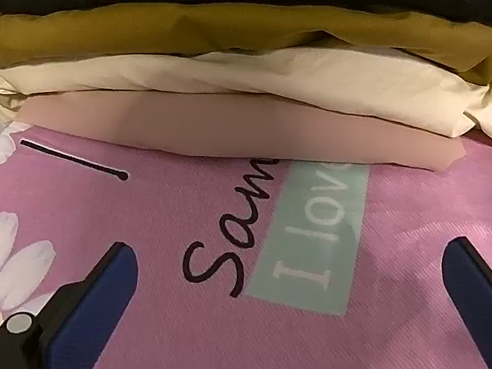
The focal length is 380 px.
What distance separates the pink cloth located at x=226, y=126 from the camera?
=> roughly 0.228 m
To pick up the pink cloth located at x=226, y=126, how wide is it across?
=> roughly 0.039 m
